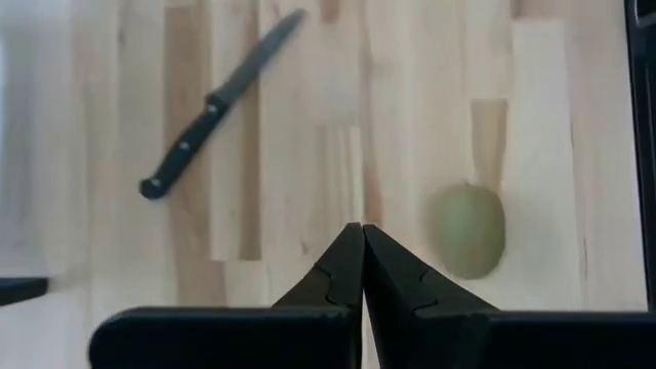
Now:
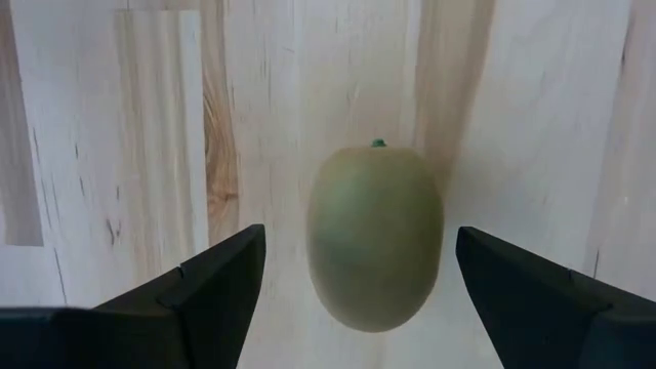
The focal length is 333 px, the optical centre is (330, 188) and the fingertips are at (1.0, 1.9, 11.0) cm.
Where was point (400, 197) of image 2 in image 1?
[488, 212]
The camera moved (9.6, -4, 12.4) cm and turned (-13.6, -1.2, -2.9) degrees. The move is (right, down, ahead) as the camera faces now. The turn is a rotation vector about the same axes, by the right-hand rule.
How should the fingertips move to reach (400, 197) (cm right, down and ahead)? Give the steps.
In image 1: (488, 212)
Lens distortion: small
Without the rotation = (488, 212) rotated by (13.6, 1.2, 2.9) degrees = (499, 141)
Parallax in x = 499 − 400 = 99 px
Pixels from centre = 499 − 330 = 169 px
Depth = (focal length × move right − pixels from centre × move ahead) / parallax = (333 × 9.6 − 169 × 12.4) / 99 = (3196.8 − 2095.6) / 99 = 1101.2 / 99 = 11.1 cm
Right of the camera = (x − centre x) × depth / focal length = (400 − 330) × 11.1 / 333 = 2.3 cm
Down from the camera = (y − centre y) × depth / focal length = (197 − 188) × 11.1 / 333 = 0.3 cm
Offset = (right, down, depth) − fingertips = (2.3, 0.3, 11.1) − (1.0, 1.9, 11.0) = (1.3, -1.6, 0.1) cm
Between the fingers? maybe
